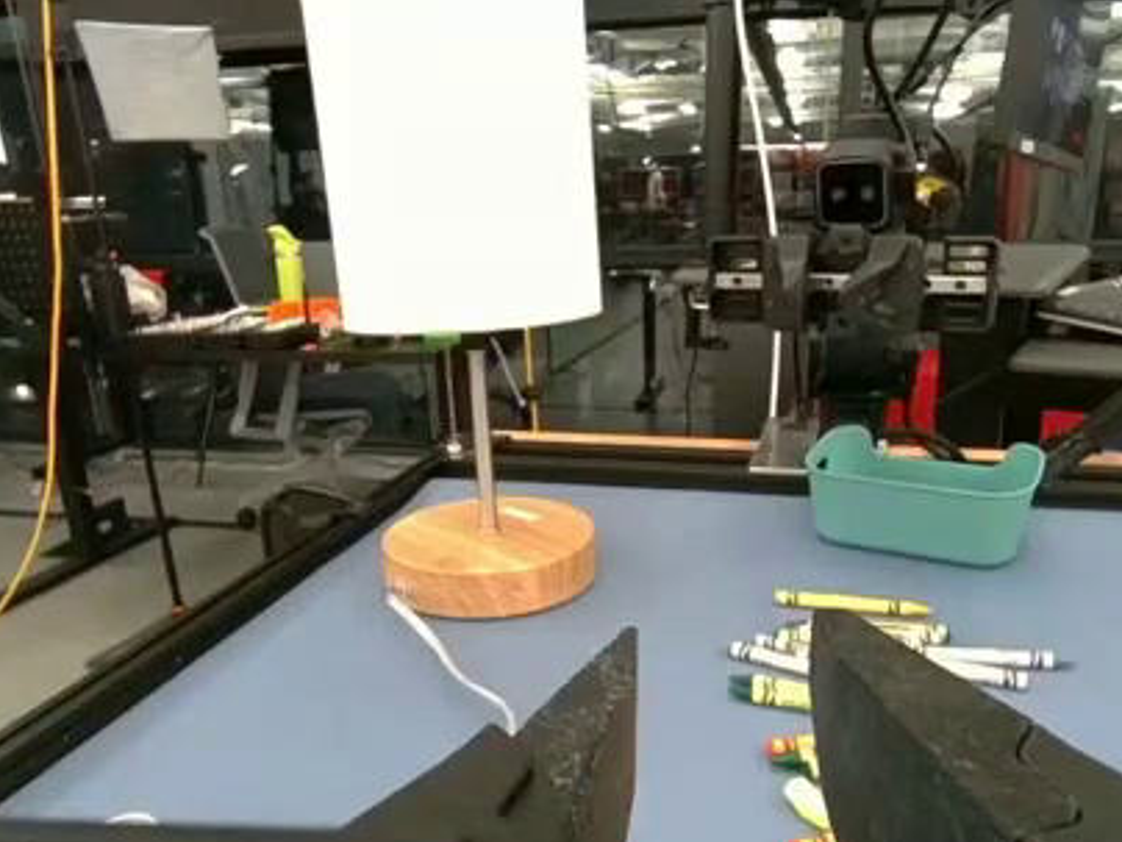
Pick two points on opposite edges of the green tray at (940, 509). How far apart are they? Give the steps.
True span ≈ 14.0 cm
Edge pixels: (812, 484), (1027, 508)
Apparent span = √((1027 − 812)² + (508 − 484)²) = 216 px
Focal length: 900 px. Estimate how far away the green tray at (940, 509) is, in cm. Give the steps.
Distance from the camera = focal length × true span ÷ apparent span = 900 × 14.0 ÷ 216 = 58.3 cm
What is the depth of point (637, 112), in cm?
313.0
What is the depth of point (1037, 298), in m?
1.066
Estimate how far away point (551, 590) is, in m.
0.553
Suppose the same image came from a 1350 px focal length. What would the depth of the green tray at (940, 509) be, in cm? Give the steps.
Distance from the camera = focal length × true span ÷ apparent span = 1350 × 14.0 ÷ 216 = 87.5 cm
